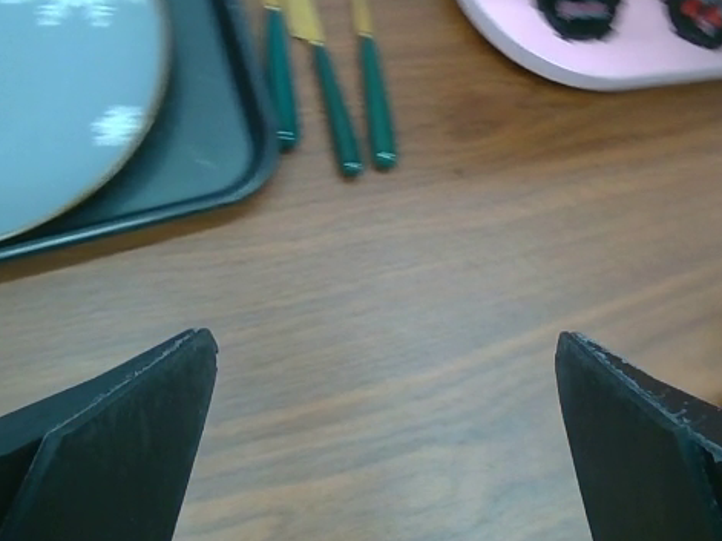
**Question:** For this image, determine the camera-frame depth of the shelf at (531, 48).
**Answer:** 13.3 inches

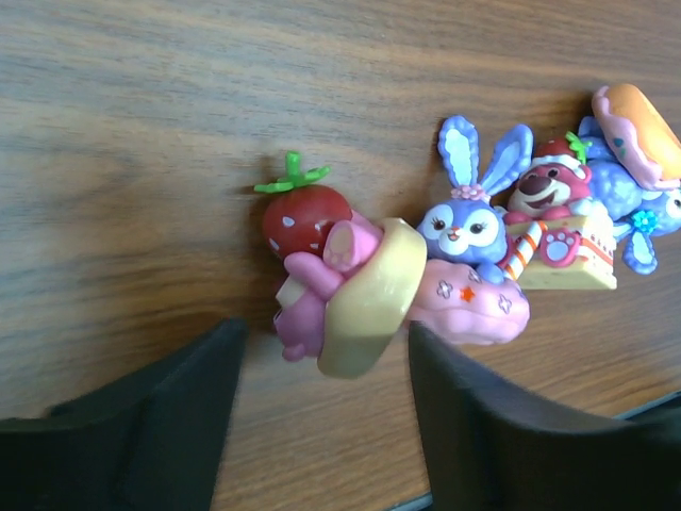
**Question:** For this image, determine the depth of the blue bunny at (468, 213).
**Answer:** 6.3 inches

